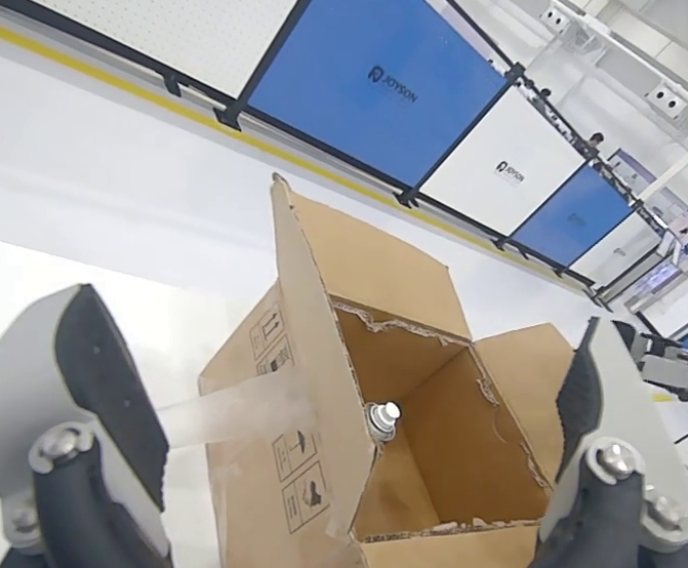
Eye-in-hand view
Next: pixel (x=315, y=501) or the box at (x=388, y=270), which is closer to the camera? pixel (x=315, y=501)
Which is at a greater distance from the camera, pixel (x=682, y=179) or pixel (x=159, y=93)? pixel (x=682, y=179)
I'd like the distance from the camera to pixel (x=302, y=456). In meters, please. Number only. 0.35
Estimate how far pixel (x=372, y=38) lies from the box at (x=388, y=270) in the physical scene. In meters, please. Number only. 2.32
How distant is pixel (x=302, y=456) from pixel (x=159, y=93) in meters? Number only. 2.36
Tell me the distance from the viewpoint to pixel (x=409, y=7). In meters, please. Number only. 2.47
